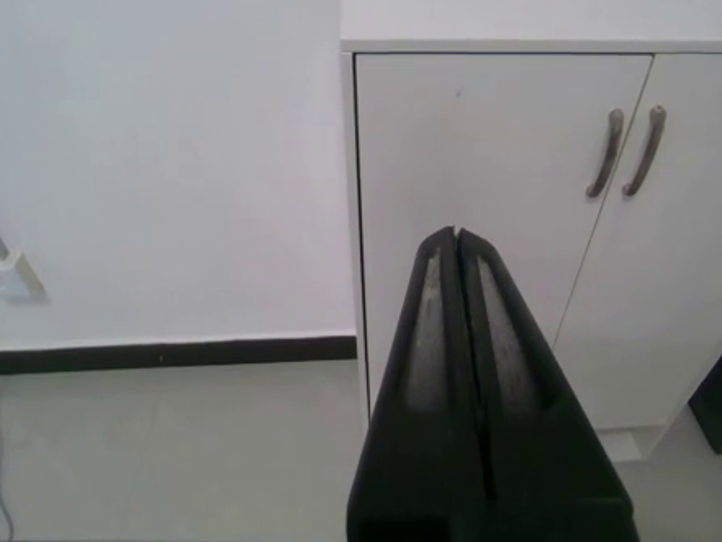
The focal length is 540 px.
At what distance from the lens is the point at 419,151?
47.7 centimetres

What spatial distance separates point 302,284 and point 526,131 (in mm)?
618

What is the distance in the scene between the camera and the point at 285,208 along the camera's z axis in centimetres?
88.7

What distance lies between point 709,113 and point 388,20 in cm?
30.5

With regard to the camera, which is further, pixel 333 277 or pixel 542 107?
pixel 333 277

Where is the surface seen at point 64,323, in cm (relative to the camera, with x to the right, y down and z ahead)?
(-55.7, 9.9, 107.0)

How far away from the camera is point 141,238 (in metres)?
0.928

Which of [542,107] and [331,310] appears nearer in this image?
[542,107]

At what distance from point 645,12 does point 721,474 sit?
923mm

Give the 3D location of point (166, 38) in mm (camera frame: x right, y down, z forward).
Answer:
(-244, -294, 702)

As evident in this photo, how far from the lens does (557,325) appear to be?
673 mm

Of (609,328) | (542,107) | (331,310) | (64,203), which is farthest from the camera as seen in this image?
(331,310)

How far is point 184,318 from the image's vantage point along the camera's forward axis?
1068mm

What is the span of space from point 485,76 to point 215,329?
815 mm

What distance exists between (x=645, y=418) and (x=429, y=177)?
0.645 metres

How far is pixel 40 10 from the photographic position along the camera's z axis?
0.680 metres

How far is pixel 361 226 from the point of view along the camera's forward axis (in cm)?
52.7

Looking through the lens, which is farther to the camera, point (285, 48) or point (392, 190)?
point (285, 48)

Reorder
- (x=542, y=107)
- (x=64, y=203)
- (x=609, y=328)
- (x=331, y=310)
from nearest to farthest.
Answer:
(x=542, y=107) < (x=609, y=328) < (x=64, y=203) < (x=331, y=310)

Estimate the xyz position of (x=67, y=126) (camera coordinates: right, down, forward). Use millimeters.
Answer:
(-405, -201, 785)

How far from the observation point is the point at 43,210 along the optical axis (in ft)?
2.901

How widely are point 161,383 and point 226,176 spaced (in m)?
0.514

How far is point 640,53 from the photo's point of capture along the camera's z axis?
16.61 inches
